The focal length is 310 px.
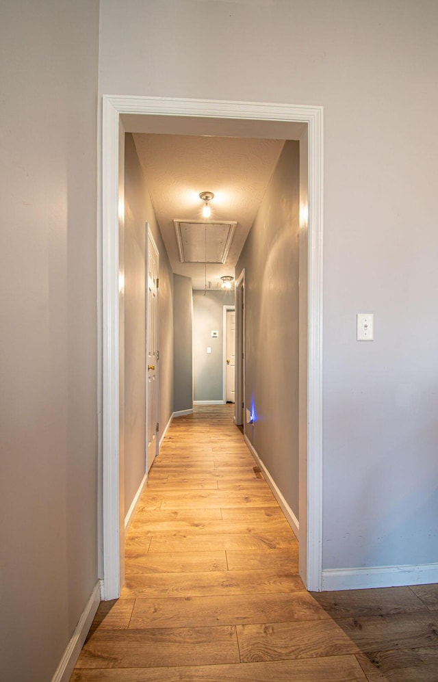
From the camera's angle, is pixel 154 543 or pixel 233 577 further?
pixel 154 543

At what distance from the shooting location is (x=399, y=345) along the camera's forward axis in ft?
4.78

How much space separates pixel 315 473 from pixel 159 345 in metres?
2.57

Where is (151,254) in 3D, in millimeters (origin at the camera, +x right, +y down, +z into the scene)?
(-645, -831, 3002)

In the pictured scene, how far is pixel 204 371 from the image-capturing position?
693 centimetres

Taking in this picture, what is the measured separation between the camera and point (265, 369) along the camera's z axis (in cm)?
272

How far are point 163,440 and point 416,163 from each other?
142 inches

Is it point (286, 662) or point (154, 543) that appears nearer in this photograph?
point (286, 662)

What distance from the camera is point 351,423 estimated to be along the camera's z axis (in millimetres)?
1436

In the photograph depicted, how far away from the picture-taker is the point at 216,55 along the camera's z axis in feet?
4.52

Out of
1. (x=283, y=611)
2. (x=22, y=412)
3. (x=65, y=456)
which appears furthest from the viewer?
(x=283, y=611)

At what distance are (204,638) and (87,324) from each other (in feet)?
4.15

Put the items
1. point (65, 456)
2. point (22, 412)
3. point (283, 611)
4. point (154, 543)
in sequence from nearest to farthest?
1. point (22, 412)
2. point (65, 456)
3. point (283, 611)
4. point (154, 543)

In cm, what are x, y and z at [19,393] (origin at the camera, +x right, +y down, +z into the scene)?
(-50, 13, 79)

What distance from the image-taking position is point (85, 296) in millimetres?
1223

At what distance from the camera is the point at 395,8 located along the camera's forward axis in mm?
1442

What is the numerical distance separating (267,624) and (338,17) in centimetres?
261

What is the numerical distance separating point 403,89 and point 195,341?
18.8 ft

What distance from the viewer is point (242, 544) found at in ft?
5.75

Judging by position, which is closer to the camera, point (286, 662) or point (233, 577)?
point (286, 662)

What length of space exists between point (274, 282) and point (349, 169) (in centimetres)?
107

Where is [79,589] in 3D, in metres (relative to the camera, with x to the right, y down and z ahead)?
(-0.51, 0.90, 1.14)

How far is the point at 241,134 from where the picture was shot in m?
1.52
